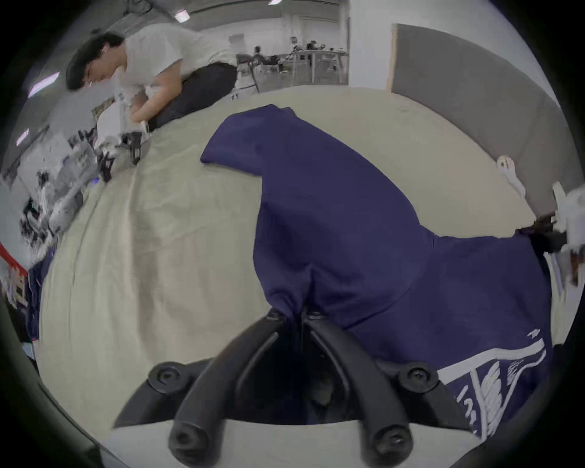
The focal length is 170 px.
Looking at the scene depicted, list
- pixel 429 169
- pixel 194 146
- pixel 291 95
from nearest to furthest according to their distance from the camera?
1. pixel 429 169
2. pixel 194 146
3. pixel 291 95

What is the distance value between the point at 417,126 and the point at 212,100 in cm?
75.5

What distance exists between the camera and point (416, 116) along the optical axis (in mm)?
329

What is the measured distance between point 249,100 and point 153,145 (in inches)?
10.99

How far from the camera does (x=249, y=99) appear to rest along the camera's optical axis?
386 millimetres

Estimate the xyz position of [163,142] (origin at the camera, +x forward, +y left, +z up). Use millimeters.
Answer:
(277, 286, 203)

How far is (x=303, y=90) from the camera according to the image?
0.423 m

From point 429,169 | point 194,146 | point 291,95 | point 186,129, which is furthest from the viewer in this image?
point 291,95

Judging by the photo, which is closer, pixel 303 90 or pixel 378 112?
pixel 378 112

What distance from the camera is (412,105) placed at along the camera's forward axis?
1.332 feet

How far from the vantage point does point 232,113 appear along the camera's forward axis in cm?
31.5

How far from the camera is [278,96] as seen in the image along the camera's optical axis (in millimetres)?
385

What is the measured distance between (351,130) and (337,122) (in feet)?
0.129

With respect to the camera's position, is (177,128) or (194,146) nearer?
(194,146)

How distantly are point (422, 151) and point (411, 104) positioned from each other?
1.520ft

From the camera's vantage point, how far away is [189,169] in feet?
0.648

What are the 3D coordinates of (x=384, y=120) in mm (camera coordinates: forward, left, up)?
(276, -191, 238)

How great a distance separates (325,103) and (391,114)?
16.6 centimetres

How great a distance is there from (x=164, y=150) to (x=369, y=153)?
359 millimetres

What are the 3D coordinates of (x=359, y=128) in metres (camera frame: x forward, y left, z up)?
(0.242, -0.113, 0.179)

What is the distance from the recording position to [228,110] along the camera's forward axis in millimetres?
339

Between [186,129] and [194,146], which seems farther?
[186,129]

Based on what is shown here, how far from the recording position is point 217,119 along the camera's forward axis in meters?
0.303
